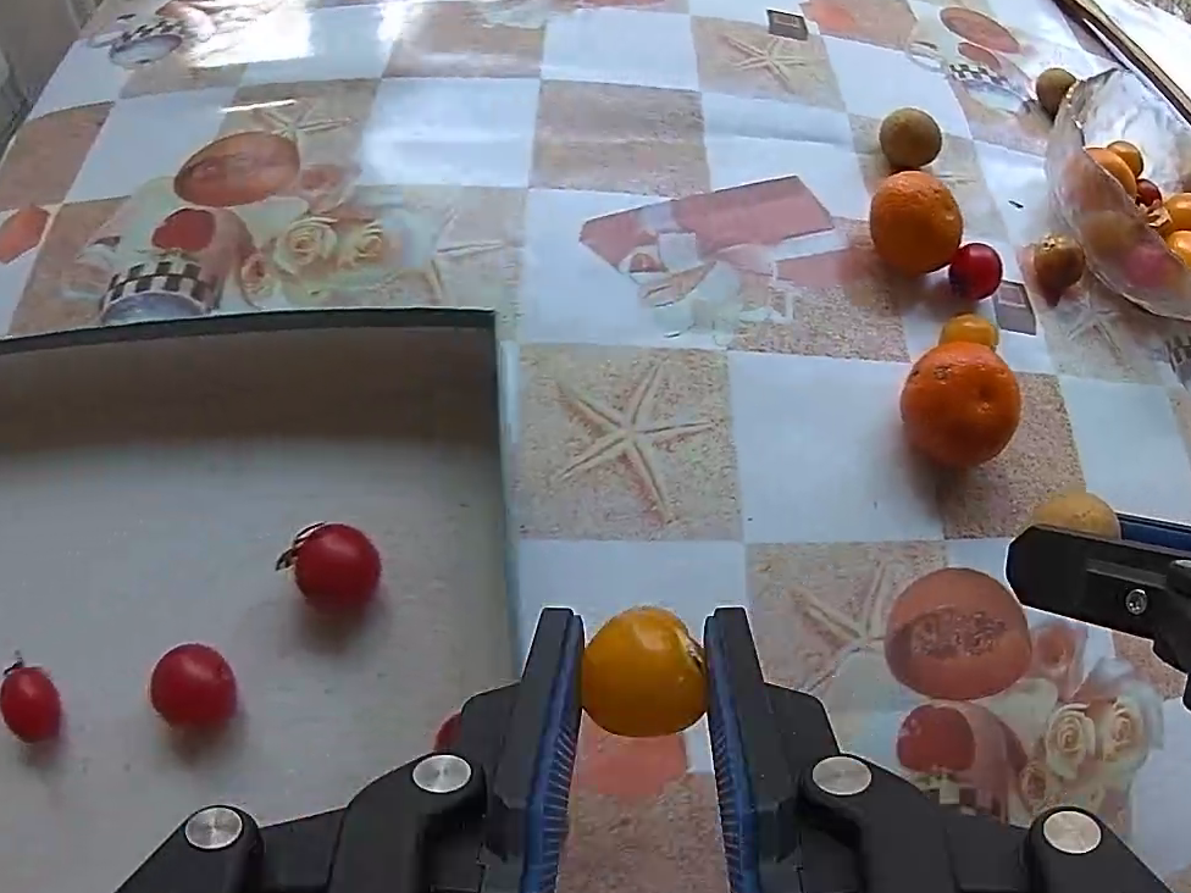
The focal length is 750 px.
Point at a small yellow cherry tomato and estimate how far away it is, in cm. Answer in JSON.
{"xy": [640, 663], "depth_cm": 10.9}
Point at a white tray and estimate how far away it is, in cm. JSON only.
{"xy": [90, 504], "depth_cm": 18.0}
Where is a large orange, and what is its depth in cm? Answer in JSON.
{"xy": [958, 393], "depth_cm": 20.6}
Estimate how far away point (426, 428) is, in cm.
20.8
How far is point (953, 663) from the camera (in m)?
0.203
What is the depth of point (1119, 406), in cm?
25.5
